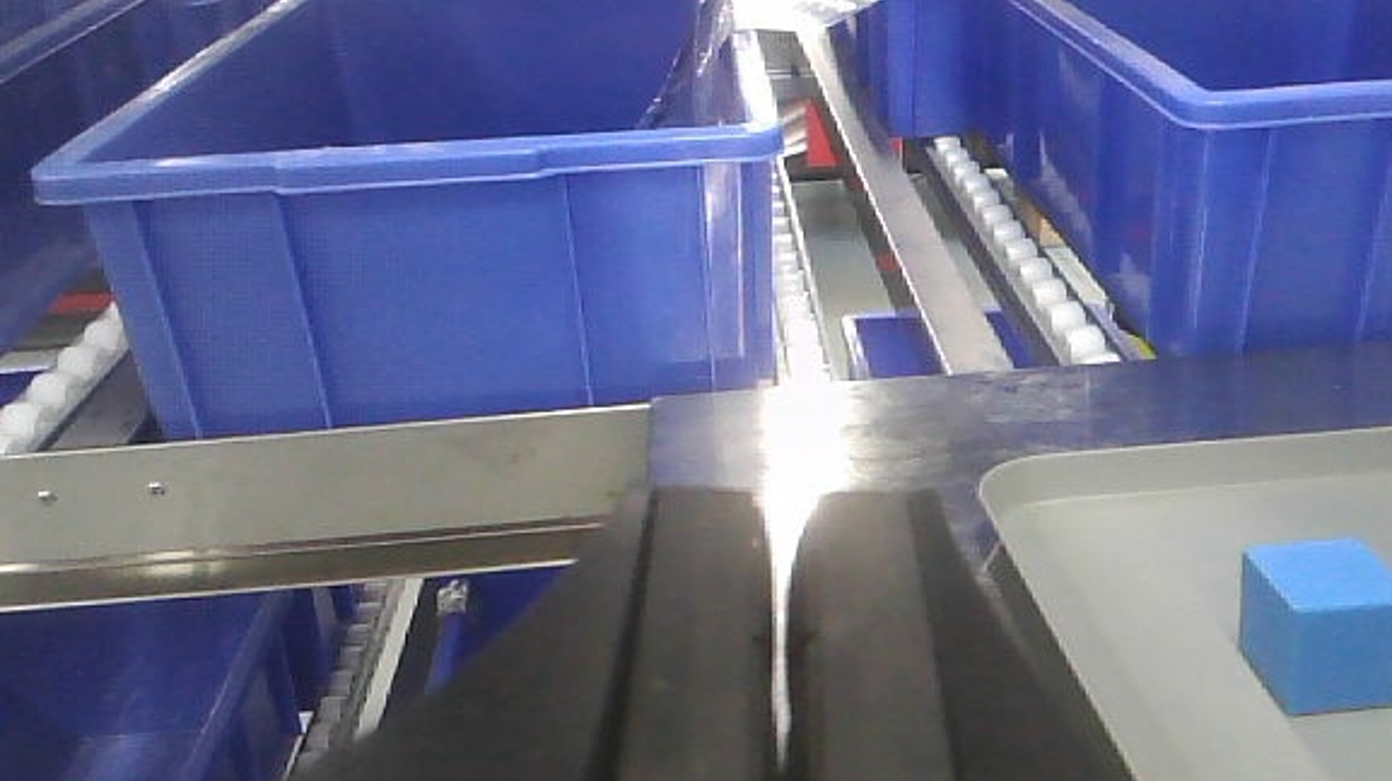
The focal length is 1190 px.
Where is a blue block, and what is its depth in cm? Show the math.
Location: (1328, 618)
Opposite edges: (1328, 541), (1328, 709)
Size in the image = 709 − 541 = 168 px
Physical size ≈ 4.2 cm
Depth = focal length × physical size ÷ size in the image = 1190 × 4.2 ÷ 168 = 29.8 cm
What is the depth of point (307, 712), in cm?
127.3
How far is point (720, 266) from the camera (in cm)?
62.0
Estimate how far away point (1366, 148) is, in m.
0.597
